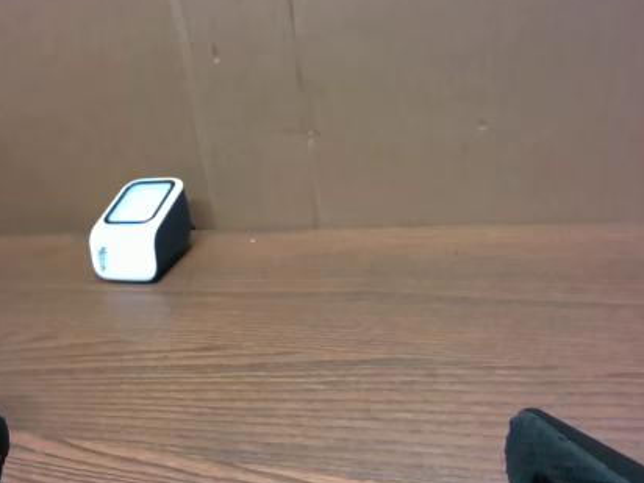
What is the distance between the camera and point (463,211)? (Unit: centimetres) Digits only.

62.1

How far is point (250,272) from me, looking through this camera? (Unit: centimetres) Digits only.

57.1

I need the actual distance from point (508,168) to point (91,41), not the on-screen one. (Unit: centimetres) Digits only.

53.3

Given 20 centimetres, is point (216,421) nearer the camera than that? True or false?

False.

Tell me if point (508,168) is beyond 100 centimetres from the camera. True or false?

False.

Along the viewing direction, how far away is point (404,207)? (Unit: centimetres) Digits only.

63.4

